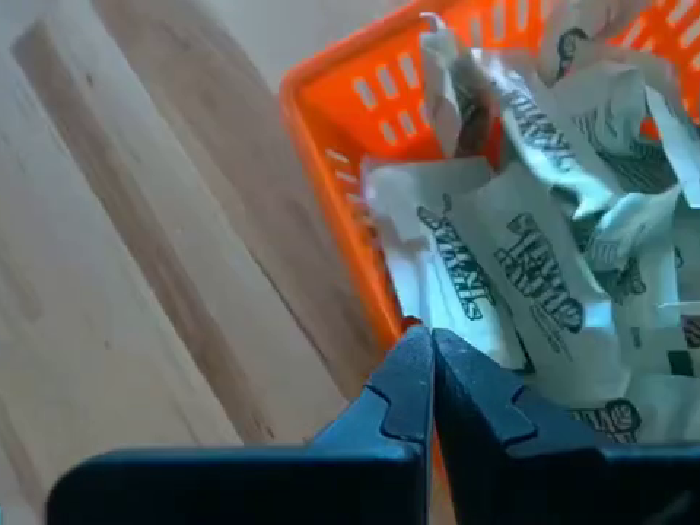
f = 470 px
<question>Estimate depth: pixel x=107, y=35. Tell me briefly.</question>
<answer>About 0.214 meters.</answer>
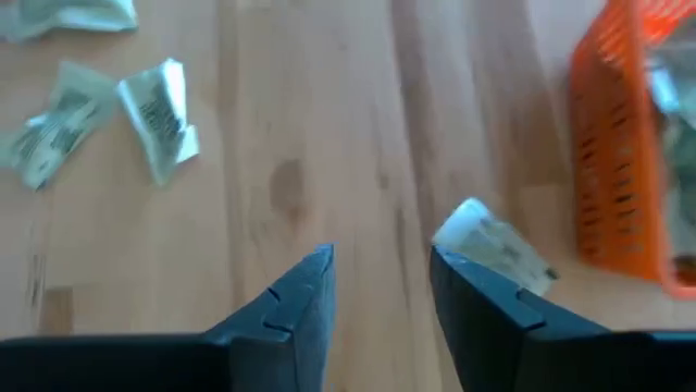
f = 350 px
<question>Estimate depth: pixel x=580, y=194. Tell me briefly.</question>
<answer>About 0.185 meters.</answer>
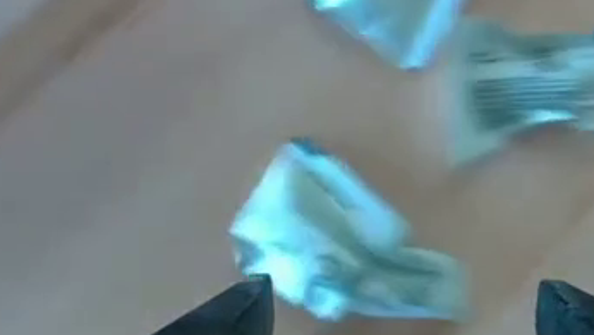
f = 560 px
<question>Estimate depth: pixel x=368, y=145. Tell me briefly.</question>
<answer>About 0.135 meters.</answer>
